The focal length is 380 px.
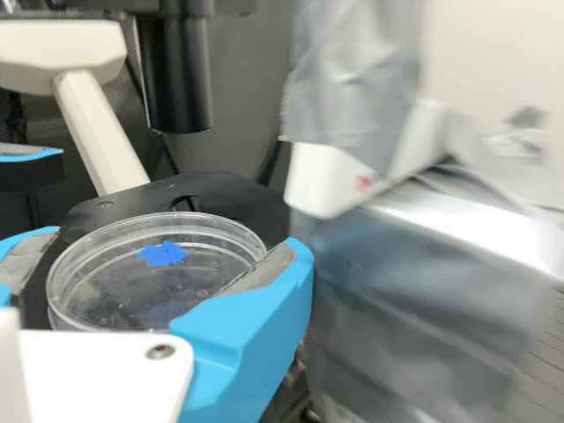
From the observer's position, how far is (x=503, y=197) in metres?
0.140

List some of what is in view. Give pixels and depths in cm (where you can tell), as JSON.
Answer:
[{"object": "clear petri dish", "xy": [155, 305]}, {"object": "black plate", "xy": [238, 199], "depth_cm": 34.1}]

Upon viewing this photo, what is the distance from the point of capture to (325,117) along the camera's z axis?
13.0 cm

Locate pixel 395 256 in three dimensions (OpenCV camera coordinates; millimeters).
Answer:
(41, 17, 143)

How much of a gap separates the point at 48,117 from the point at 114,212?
59.5 cm

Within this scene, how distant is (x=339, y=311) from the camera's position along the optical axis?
17.1 centimetres

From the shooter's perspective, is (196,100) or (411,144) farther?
(196,100)

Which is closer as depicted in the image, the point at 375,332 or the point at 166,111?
the point at 375,332

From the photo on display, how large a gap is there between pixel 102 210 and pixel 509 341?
30.7 cm

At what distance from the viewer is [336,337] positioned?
0.178 metres

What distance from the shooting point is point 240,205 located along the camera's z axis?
331 millimetres

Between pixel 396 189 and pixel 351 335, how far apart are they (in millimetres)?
68

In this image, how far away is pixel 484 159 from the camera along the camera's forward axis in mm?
179

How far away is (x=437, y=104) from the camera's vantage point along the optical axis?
0.568 feet

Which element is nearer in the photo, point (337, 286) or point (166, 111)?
point (337, 286)

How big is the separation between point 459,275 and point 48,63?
414mm

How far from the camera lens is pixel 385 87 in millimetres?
130

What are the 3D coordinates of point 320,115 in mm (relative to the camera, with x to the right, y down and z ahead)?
(12, -33, 132)
